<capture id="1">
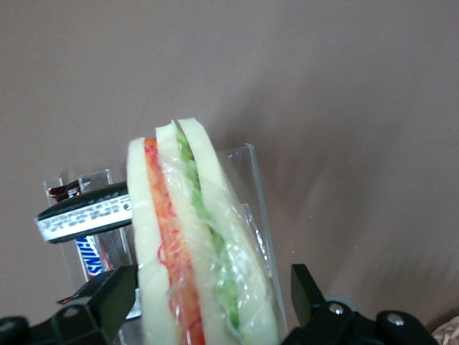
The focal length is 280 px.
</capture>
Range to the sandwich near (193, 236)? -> 0.122 m
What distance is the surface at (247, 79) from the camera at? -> 0.314 m
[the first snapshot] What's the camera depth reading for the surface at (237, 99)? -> 0.317 m
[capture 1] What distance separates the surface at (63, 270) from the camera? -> 0.356 m
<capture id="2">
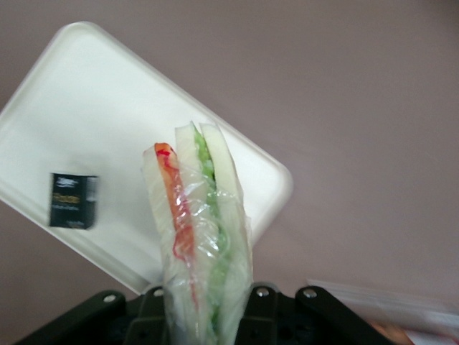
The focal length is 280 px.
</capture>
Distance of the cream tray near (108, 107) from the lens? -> 0.389 m
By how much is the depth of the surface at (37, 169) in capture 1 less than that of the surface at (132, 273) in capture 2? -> 0.055 m
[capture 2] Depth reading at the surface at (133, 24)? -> 0.386 m
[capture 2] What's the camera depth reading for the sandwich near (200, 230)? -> 0.112 m
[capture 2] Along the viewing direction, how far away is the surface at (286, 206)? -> 0.401 m
